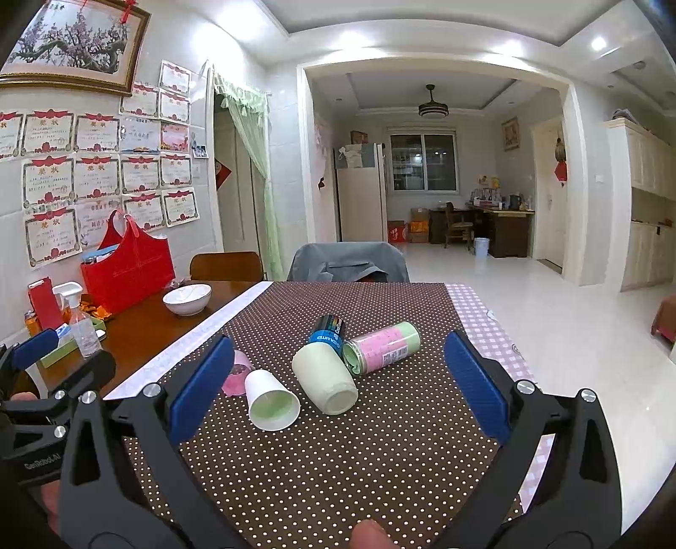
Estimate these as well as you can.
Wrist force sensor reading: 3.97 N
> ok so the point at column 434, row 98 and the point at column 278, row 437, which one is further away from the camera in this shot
point at column 434, row 98
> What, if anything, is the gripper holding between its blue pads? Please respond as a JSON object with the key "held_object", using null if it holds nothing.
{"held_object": null}
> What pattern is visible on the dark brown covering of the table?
The dark brown covering is patterned with small white polka dots.
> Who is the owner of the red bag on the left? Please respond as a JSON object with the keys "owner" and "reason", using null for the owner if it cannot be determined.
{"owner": null, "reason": "The owner of the bag cannot be determined from the photo."}
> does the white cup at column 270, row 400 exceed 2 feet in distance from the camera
no
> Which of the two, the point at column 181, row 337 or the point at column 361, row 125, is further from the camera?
point at column 361, row 125
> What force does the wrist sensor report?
It reports 3.97 N.
